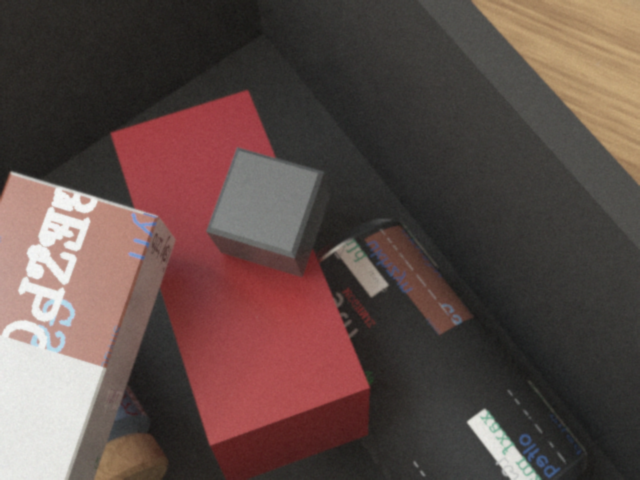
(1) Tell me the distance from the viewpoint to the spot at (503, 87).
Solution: 274 mm.
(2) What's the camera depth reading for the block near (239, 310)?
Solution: 311 mm.
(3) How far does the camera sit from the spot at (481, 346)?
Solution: 361 mm.
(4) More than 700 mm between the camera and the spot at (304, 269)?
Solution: No.
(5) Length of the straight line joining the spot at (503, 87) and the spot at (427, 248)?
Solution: 168 mm.
